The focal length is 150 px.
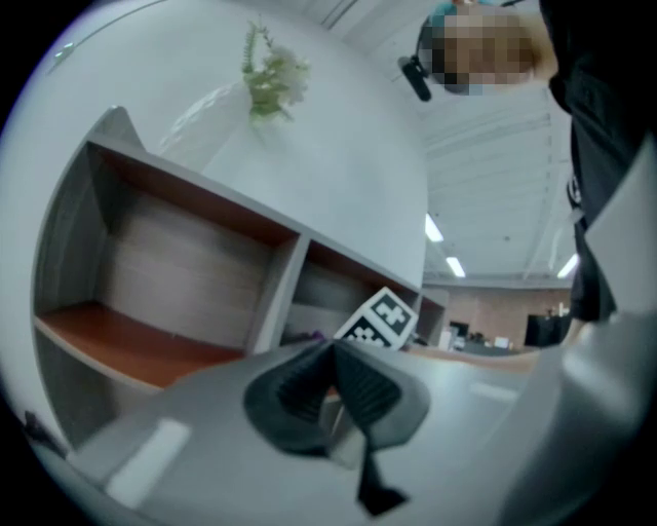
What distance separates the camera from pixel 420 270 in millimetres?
643

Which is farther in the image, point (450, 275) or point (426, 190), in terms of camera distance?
point (450, 275)

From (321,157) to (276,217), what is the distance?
11.57 inches

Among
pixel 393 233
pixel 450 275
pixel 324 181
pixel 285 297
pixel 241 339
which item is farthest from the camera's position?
pixel 450 275

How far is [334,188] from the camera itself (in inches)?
14.55

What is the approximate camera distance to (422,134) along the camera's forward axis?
0.898 m

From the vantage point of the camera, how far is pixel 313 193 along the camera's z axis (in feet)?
1.101

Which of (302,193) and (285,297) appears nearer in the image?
(285,297)

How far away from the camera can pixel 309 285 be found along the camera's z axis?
0.327 metres

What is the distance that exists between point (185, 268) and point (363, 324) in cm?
27.6

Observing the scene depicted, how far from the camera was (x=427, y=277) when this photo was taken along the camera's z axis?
493.7 centimetres

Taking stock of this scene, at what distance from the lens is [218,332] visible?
215mm

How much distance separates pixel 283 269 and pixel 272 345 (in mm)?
87

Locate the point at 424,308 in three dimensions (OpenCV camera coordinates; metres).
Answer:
(0.356, 0.172, 0.516)

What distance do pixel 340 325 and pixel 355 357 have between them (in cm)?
30.2

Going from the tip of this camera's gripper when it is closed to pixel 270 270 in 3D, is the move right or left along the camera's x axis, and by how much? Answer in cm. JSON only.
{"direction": "left", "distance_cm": 10.2}

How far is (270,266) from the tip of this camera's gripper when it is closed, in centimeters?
18.1

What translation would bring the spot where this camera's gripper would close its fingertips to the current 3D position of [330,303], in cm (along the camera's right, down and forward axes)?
(-0.7, 4.1, 24.3)

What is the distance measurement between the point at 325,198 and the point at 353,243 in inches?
5.31

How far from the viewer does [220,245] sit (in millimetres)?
223

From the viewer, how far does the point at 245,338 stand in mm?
241

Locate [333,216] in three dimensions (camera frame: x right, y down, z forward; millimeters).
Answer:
(8, -114, 366)

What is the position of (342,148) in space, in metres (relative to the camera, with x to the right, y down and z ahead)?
(0.037, -0.335, 0.391)

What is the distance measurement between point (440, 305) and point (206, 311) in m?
0.631

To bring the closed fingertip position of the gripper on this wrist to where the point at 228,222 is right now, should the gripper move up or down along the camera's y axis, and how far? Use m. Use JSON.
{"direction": "up", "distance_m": 0.113}

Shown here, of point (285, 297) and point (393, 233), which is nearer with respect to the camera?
point (285, 297)

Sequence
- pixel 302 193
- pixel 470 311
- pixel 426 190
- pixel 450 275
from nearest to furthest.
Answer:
pixel 302 193, pixel 426 190, pixel 470 311, pixel 450 275
